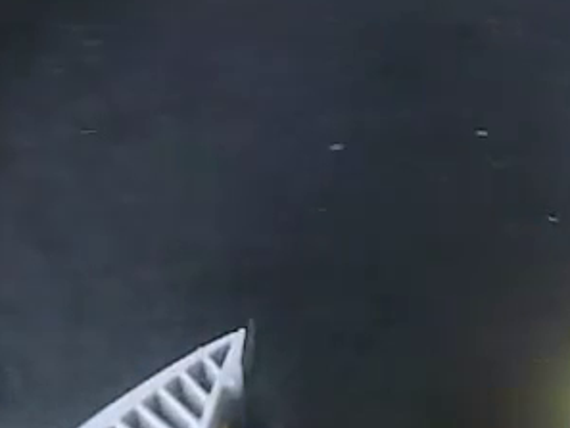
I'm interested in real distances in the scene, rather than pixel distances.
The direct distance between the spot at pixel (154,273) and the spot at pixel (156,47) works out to 2 inches.
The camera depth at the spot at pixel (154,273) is 7 inches.
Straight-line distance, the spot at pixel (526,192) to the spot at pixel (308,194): 2 inches.
